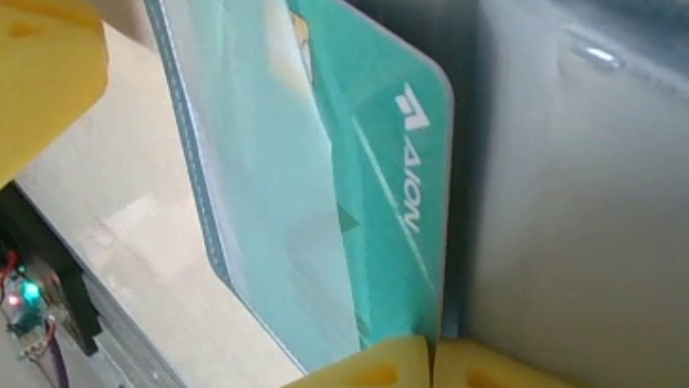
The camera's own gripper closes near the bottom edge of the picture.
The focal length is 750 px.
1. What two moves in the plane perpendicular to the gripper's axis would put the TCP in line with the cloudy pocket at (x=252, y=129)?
2.7 cm left, 2.1 cm up
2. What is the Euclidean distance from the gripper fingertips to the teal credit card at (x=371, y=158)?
Approximately 3.1 cm
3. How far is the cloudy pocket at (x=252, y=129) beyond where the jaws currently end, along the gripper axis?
Approximately 2.7 cm
